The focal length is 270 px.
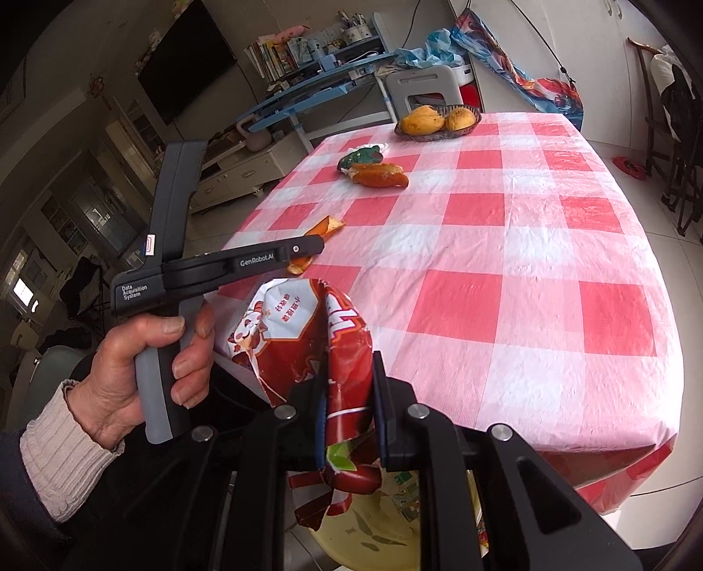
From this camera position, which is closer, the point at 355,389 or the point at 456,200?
the point at 355,389

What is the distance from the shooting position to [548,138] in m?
0.243

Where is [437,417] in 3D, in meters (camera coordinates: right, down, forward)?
(0.026, 0.037, 0.074)

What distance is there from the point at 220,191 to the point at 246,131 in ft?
2.114

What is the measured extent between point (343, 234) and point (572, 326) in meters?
0.215

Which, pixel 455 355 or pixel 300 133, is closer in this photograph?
pixel 455 355

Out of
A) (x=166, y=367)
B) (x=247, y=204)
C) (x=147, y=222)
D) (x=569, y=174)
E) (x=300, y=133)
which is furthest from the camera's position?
(x=147, y=222)

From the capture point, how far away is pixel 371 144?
37.3cm

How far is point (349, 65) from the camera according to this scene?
70.3cm

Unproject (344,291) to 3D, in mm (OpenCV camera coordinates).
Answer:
(-5, -3, 209)

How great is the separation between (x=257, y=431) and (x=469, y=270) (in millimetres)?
163

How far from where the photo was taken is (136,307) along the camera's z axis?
0.112 m

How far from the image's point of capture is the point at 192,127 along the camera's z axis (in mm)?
1762

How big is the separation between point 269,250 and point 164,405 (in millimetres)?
132

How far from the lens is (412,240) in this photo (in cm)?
21.8

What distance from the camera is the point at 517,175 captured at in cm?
22.1

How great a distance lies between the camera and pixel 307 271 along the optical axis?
0.245m

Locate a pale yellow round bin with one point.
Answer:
[374, 527]
